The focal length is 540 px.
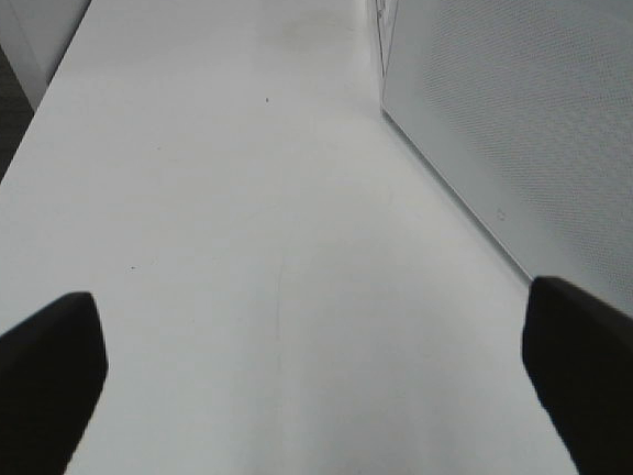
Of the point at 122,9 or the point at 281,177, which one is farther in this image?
the point at 122,9

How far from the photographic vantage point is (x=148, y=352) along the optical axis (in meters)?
0.391

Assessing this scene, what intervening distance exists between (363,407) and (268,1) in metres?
0.531

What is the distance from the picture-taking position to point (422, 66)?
460 millimetres

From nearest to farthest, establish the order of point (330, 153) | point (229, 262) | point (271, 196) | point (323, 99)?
point (229, 262) → point (271, 196) → point (330, 153) → point (323, 99)

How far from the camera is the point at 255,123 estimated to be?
0.544 meters

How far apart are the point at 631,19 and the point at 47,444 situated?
1.015 ft

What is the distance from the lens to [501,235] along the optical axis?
44.3 centimetres

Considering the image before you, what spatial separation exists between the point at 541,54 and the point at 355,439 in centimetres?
27.0

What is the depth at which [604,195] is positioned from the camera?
328 millimetres

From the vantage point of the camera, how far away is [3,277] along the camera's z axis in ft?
1.401

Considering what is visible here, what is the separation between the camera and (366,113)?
557 mm

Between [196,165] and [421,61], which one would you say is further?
[196,165]

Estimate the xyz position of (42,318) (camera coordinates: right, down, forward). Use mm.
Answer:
(-52, 15, 103)

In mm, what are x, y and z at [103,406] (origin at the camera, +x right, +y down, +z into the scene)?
(-141, 112, 367)

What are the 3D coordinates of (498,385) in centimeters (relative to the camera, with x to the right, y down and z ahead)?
(12.6, 10.3, 38.2)

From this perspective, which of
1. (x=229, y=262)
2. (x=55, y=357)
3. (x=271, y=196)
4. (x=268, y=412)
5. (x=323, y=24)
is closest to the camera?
(x=55, y=357)

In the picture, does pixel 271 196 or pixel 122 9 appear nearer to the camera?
pixel 271 196

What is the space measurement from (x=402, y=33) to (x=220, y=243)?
0.789ft

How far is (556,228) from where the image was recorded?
0.377 meters

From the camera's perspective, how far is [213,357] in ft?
1.278

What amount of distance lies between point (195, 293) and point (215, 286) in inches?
0.65

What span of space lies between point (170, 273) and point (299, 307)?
107mm
